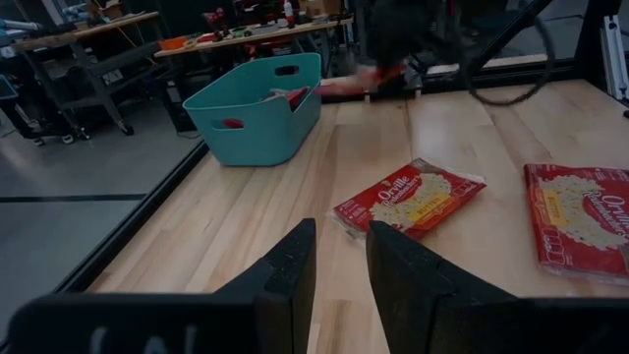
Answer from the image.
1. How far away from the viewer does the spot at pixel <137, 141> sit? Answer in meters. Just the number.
3.02
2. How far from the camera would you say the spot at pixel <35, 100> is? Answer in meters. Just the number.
3.10
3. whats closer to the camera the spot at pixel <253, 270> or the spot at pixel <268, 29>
spot at pixel <253, 270>
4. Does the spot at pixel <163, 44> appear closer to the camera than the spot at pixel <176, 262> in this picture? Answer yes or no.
no
